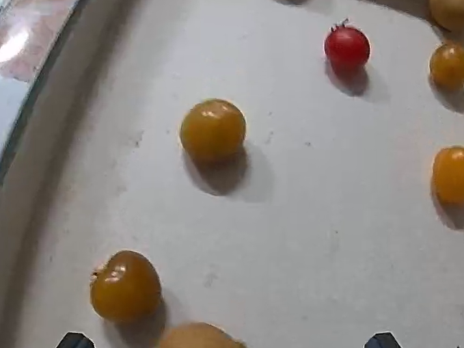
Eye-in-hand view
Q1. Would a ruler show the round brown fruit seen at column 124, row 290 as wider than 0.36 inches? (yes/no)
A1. yes

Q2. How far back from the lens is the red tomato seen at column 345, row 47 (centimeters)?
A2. It's about 15.7 centimeters away.

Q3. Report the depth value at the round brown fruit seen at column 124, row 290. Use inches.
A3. Its depth is about 4.7 inches.

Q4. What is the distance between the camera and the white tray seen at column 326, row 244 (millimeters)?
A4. That's 147 millimeters.

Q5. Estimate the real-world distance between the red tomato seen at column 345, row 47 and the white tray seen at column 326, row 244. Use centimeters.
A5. Around 8.1 centimeters.

